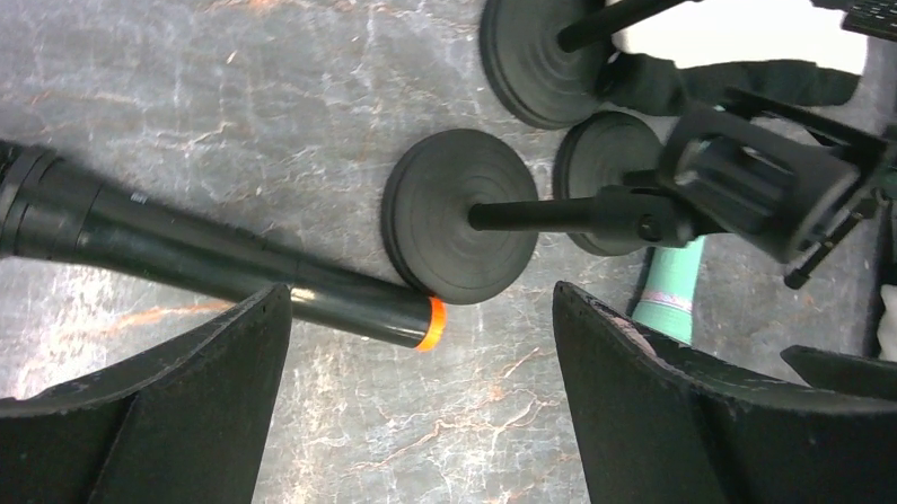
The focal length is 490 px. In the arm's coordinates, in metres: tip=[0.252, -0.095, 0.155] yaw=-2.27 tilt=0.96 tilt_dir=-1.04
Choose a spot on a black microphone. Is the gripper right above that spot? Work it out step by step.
Black microphone: at (28, 205)
Where the gripper would land: (326, 272)
Gap right in the image ≈ -0.122 m
Gap up in the image ≈ 0.031 m
Image right, in the arm's axes = (cos(yaw), sin(yaw)) = (cos(-2.27), sin(-2.27)) = (-0.644, -0.765)
Image up, in the arm's axes = (-sin(yaw), cos(yaw)) = (0.765, -0.644)
Move = gap right · image right + gap up · image up = -0.122 · (-0.644, -0.765) + 0.031 · (0.765, -0.644) = (0.102, 0.073) m
Target = tip + move = (0.252, -0.095) + (0.102, 0.073) = (0.354, -0.022) m
Length of the move = √(0.102² + 0.073²) = 0.125 m
Lined up (within 0.02 m)? 0.125 ≥ 0.02, so no
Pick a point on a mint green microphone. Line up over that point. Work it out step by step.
Mint green microphone: at (662, 311)
Where the gripper would land: (326, 272)
Gap right in the image ≈ 0.251 m
Gap up in the image ≈ -0.039 m
Image right, in the arm's axes = (cos(yaw), sin(yaw)) = (cos(-2.27), sin(-2.27)) = (-0.644, -0.765)
Image up, in the arm's axes = (-sin(yaw), cos(yaw)) = (0.765, -0.644)
Move = gap right · image right + gap up · image up = 0.251 · (-0.644, -0.765) + (-0.039) · (0.765, -0.644) = (-0.191, -0.167) m
Target = tip + move = (0.252, -0.095) + (-0.191, -0.167) = (0.061, -0.262) m
Length of the move = √((-0.191)² + (-0.167)²) = 0.254 m
Already lined up (within 0.02 m)? 0.254 ≥ 0.02, so no
